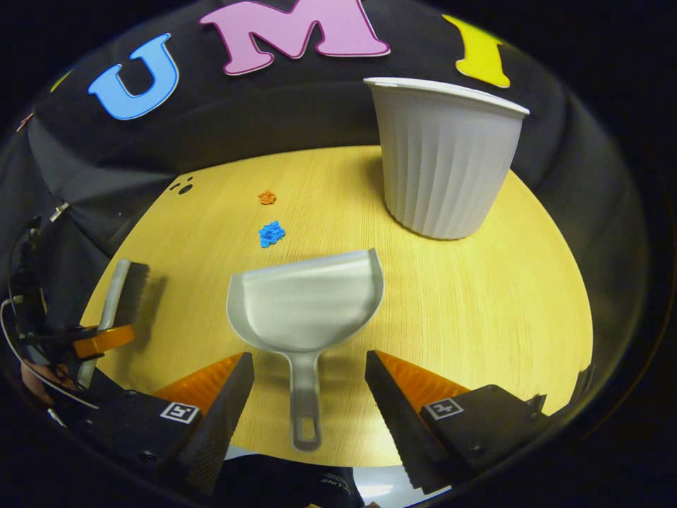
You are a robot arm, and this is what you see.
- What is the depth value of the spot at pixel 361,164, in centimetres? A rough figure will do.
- The depth is 51cm.
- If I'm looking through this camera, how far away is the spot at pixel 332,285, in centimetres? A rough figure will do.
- Looks like 30cm.
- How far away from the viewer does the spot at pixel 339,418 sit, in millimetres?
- About 188mm from the camera.
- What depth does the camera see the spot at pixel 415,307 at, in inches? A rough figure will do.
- I'd say 11in.
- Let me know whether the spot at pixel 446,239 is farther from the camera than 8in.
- Yes.
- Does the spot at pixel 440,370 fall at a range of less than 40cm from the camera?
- Yes.
